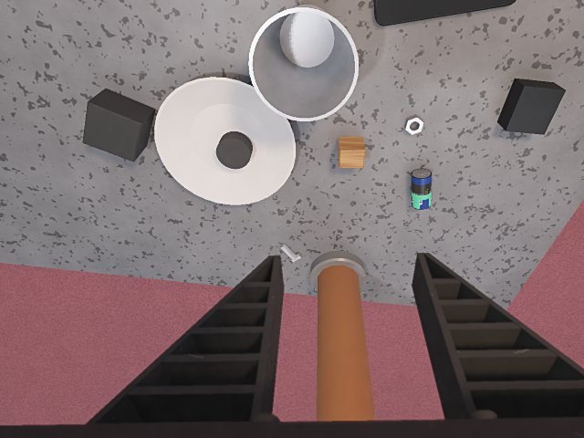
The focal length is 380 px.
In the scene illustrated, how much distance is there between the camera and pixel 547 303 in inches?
59.26

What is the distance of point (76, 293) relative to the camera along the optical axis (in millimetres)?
1603

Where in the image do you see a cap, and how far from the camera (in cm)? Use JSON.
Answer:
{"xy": [234, 150], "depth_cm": 47.0}

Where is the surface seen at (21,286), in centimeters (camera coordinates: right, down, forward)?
(-106.1, 26.8, 159.5)

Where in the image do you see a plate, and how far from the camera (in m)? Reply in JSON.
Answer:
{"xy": [203, 130], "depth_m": 0.479}

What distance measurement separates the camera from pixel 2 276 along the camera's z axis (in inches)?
61.47

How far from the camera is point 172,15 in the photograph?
0.41 metres

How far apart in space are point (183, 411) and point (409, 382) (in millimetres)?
2084

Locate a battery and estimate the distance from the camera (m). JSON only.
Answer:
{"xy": [421, 188], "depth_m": 0.485}

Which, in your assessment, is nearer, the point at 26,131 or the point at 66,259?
the point at 26,131

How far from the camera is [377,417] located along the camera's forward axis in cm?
213.8

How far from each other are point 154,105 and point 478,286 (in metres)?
0.56

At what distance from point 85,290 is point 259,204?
1.33 meters

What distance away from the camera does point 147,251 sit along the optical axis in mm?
614

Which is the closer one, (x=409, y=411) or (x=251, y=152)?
(x=251, y=152)

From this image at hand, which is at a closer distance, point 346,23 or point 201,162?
point 346,23

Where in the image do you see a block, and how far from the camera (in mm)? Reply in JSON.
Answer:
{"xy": [350, 152], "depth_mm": 446}

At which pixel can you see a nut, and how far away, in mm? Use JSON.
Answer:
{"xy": [416, 127], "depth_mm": 458}

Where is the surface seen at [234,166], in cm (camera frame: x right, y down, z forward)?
(-7.1, -6.6, 48.4)

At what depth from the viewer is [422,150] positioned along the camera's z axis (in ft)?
1.57

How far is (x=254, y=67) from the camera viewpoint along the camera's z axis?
326mm

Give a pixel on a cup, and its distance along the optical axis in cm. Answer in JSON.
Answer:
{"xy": [303, 64], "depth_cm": 42.3}

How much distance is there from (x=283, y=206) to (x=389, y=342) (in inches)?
54.33
